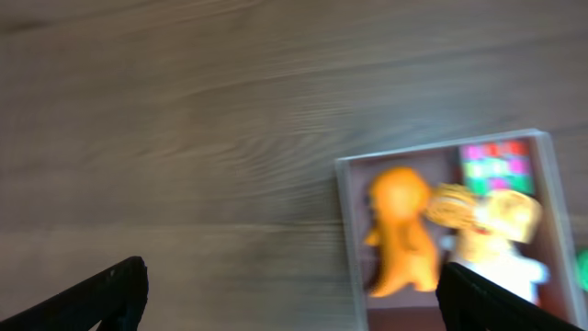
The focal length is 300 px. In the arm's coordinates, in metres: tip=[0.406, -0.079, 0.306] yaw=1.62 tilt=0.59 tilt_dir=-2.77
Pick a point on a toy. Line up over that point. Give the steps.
Toy: pixel (399, 191)
Where the gripper would land: (341, 214)
Offset right in the image ≈ 0.066 m
Offset up in the image ≈ 0.029 m
Image right, in the arm's axes = (cos(yaw), sin(yaw)) = (cos(1.62), sin(1.62)) = (-0.049, 0.999)
Image up, in the arm's axes = (-sin(yaw), cos(yaw)) = (-0.999, -0.049)
Move = offset right × image right + offset up × image up = 0.066 × (-0.049, 0.999) + 0.029 × (-0.999, -0.049) = (-0.032, 0.065) m
Target = tip + move = (0.406, -0.079) + (-0.032, 0.065) = (0.374, -0.014) m
Length of the move = √((-0.032)² + 0.065²) = 0.072 m
Lined up before the move (within 0.02 m)? 0.072 ≥ 0.02, so no
